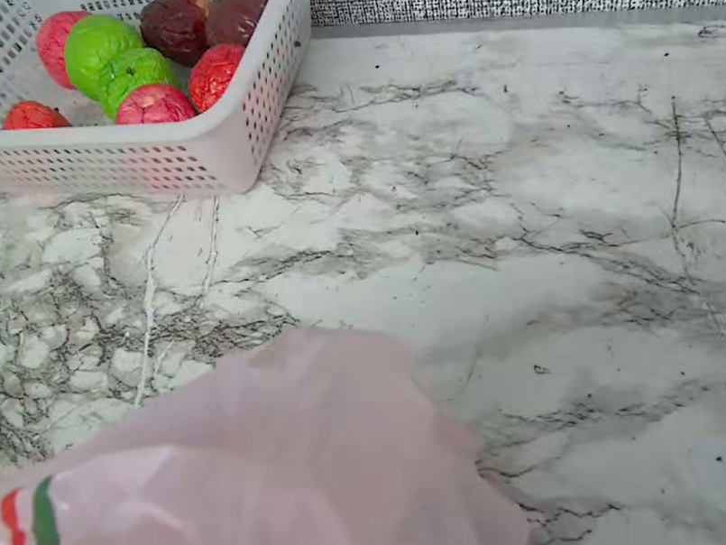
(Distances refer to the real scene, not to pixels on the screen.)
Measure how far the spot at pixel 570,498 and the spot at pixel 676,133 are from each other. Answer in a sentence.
I'd say 9.8 inches.
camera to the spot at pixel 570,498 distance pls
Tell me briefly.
Depth: 12.4 inches.
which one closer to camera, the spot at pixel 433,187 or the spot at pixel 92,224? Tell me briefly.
The spot at pixel 433,187, I think.
